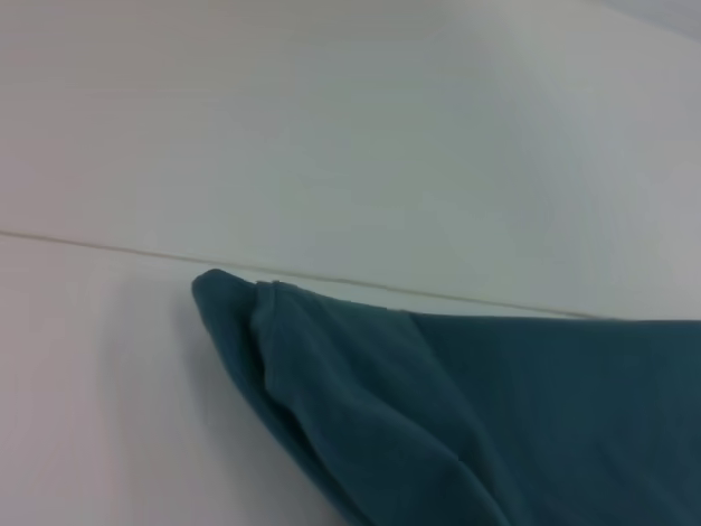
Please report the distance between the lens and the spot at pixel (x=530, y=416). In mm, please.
322 mm
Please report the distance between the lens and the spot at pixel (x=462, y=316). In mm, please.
347 mm
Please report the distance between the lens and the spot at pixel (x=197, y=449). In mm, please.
244 mm
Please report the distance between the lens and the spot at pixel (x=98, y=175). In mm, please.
325 mm
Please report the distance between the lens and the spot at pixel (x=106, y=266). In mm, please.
287 mm
